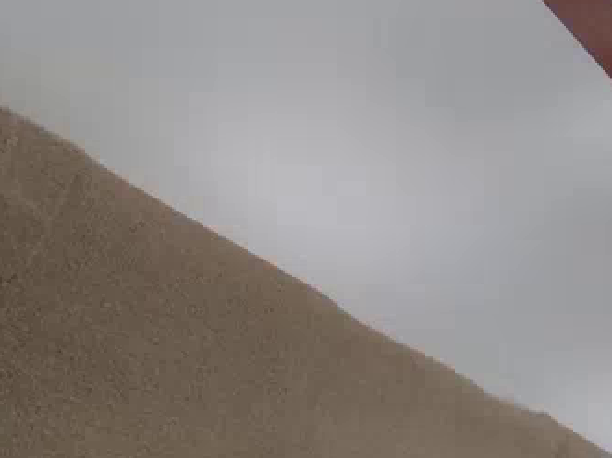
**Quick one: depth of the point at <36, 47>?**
29.6 cm

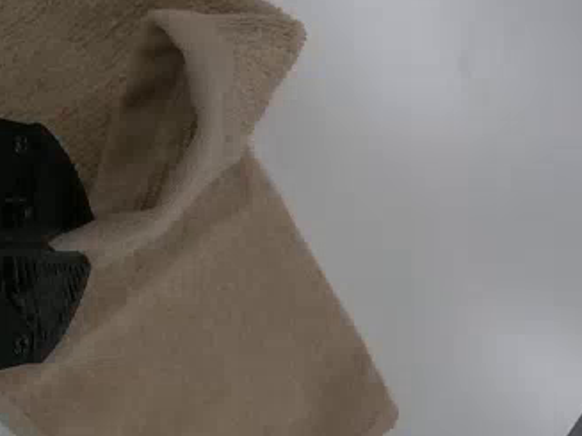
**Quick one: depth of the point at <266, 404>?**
40.4 cm

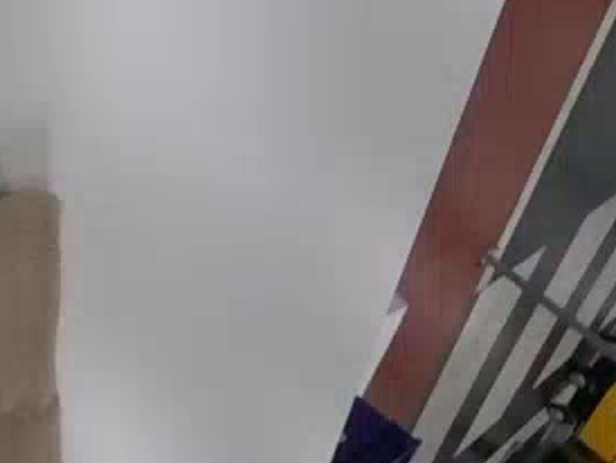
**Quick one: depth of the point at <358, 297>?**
69.2 cm

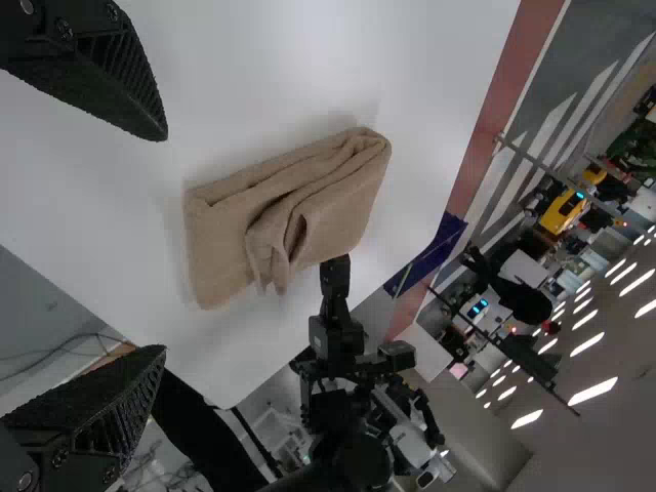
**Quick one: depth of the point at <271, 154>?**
37.5 cm

